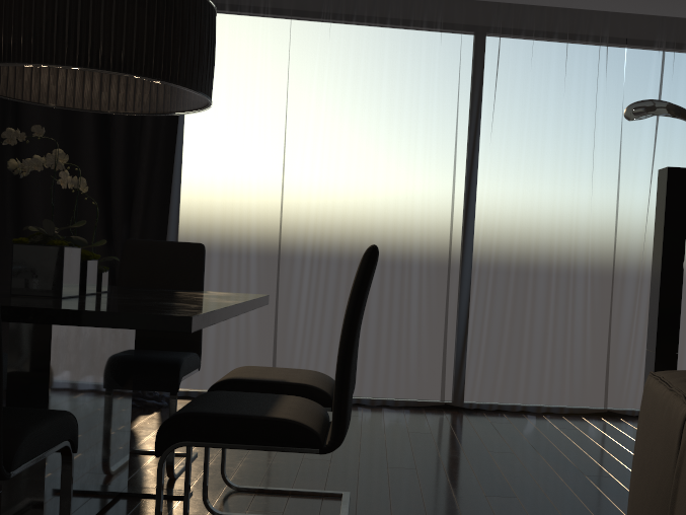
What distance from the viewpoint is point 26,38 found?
8.38ft

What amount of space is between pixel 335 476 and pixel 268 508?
0.59 m

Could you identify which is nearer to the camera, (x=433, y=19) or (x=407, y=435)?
(x=407, y=435)

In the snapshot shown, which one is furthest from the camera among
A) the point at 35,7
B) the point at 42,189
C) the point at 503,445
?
the point at 42,189

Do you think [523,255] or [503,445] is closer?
[503,445]

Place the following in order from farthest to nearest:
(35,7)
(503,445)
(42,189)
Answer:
(42,189)
(503,445)
(35,7)

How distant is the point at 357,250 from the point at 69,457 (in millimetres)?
3485

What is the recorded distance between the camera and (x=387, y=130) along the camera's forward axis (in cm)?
568

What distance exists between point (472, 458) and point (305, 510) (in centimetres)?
130

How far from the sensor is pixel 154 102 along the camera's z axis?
10.2 feet

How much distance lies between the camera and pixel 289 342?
18.6 feet

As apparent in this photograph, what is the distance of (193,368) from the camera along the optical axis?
380 centimetres

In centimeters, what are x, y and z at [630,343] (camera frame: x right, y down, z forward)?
(189, 56, 579)

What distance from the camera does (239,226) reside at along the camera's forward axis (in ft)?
18.7

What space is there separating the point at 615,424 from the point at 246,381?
3.27 m

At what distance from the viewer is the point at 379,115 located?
576 centimetres

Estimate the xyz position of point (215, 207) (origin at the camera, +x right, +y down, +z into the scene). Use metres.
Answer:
(-0.80, -0.31, 5.63)

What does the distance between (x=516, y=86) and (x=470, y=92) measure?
31cm

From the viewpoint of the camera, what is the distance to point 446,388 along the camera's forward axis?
5.75 m

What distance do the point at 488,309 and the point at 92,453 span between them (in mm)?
3379

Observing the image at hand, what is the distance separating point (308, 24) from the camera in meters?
5.69

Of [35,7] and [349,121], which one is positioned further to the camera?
[349,121]

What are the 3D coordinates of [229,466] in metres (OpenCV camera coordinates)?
(-0.49, 0.91, 3.85)
